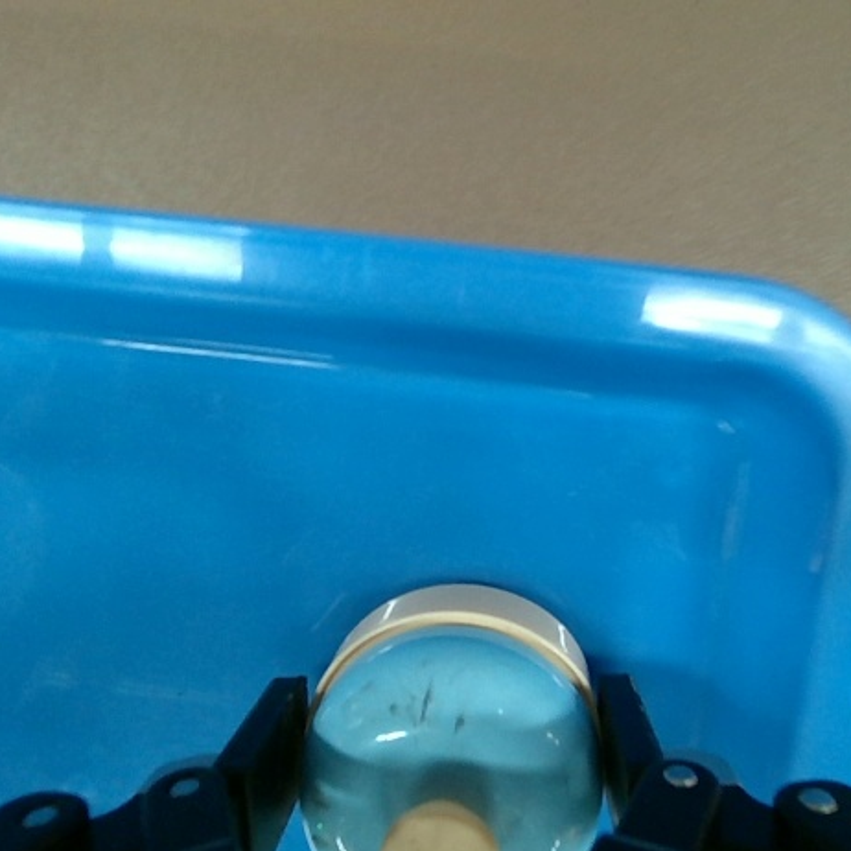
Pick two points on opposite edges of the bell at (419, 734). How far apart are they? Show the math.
True span ≈ 5.4 cm
Endpoints: (306, 734), (599, 734)
Span in the image = 599 - 306 = 293 px
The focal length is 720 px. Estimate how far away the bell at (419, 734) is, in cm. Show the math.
Distance = focal length · true span / span in the image = 720 · 5.4 / 293 = 13.3 cm
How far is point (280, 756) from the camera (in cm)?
13.2
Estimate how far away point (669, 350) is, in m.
0.122
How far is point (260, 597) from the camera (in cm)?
16.0
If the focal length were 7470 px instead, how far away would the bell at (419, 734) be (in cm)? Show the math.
Distance = focal length · true span / span in the image = 7470 · 5.4 / 293 = 137.7 cm
